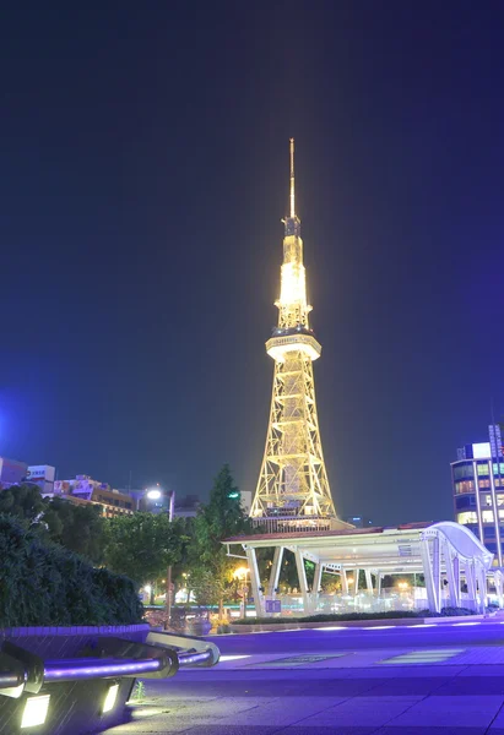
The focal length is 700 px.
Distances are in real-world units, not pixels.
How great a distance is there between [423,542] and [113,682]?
102 feet

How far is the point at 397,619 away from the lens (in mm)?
33094

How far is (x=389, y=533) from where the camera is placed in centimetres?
3425

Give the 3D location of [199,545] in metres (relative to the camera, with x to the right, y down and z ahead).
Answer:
(-3.80, 12.86, 50.09)

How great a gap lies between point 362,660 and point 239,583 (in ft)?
159

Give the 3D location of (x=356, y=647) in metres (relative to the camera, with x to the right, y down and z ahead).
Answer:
(2.81, 7.56, 18.77)

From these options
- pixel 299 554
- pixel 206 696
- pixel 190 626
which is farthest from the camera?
pixel 299 554

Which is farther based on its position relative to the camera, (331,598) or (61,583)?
(331,598)

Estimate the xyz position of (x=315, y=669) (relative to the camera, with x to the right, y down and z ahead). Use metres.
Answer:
(1.17, 5.53, 12.72)

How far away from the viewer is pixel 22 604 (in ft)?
20.1

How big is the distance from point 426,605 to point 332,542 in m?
5.96

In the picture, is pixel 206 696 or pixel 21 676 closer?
pixel 21 676

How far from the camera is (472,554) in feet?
171

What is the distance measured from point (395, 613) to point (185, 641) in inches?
1136

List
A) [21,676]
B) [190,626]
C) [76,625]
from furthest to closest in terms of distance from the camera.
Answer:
[190,626] > [76,625] > [21,676]

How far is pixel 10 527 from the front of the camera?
6.40m

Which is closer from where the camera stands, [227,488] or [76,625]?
[76,625]

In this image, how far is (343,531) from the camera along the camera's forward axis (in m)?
35.9

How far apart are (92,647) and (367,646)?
14.0 m

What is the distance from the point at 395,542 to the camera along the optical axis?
37312 mm

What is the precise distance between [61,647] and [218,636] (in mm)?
26803

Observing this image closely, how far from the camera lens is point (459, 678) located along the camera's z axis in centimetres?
1022

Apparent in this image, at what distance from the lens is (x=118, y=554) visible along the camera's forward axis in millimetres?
40500
